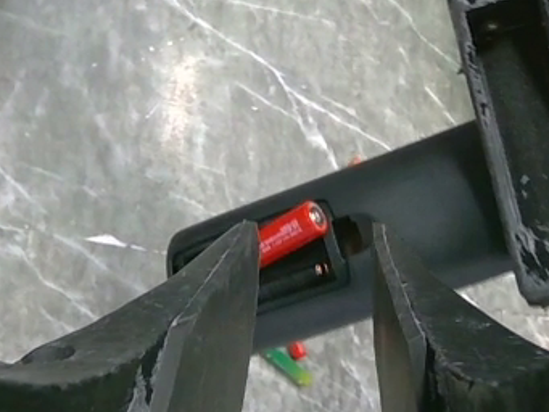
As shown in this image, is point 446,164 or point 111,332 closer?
point 111,332

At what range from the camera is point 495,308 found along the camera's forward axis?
21.81 inches

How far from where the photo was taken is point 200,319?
96 millimetres

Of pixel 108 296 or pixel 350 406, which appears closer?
pixel 108 296

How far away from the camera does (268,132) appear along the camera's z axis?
0.505 m

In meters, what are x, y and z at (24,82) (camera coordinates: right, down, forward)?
(-0.170, -0.085, 0.443)

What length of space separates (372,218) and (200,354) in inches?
3.92

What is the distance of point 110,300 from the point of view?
17.17 inches

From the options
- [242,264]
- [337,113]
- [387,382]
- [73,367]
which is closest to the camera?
[73,367]

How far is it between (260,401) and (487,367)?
0.409 meters

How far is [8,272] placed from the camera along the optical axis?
417 millimetres

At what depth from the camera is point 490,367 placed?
0.070m

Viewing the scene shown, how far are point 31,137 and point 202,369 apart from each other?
38.0 centimetres

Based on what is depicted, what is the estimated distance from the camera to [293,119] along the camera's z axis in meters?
0.516

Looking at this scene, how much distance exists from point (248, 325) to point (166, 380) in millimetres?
62

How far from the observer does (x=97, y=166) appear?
45.0cm

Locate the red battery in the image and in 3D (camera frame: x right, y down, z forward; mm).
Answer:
[287,234], at (4, 8, 187)

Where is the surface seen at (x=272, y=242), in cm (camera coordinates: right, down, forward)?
(0.0, 1.1, 18.9)
